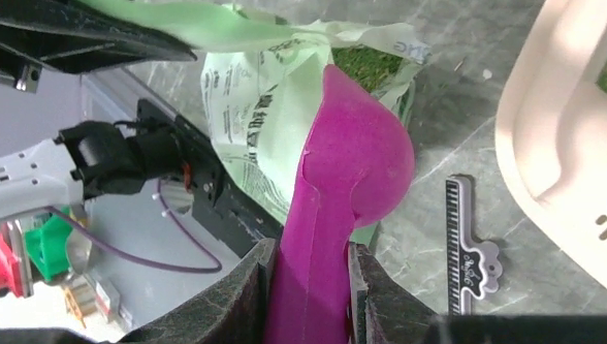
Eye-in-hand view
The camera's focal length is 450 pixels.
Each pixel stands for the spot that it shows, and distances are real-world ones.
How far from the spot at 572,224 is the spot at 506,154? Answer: 2.0 in
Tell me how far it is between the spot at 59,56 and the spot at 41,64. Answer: 0.4 in
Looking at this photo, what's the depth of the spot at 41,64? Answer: 9.9 in
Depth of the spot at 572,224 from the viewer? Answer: 8.9 in
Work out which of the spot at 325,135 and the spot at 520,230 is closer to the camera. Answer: the spot at 325,135
